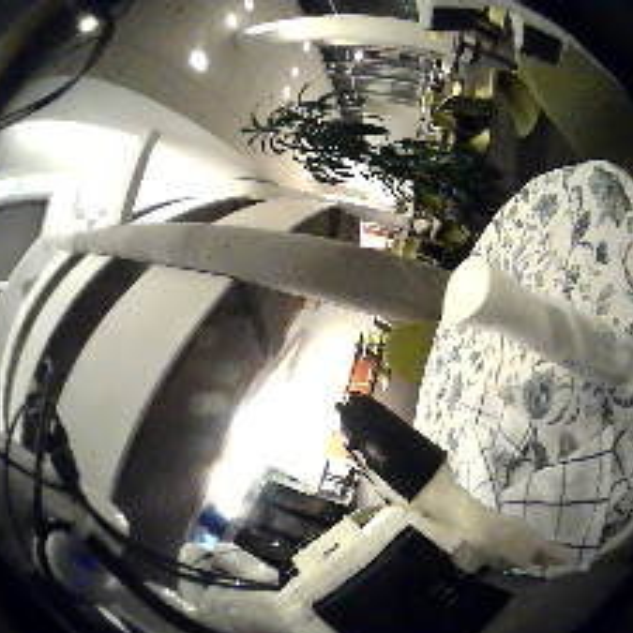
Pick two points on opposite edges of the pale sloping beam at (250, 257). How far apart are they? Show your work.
Real size ≈ 50.6 cm
Edge pixels: (246, 280), (257, 230)
Size in pixels = sqrt((257 - 246)^2 + (280 - 230)^2) = 51 px
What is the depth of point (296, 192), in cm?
499.6
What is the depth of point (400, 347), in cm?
147.7
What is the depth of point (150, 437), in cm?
141.3
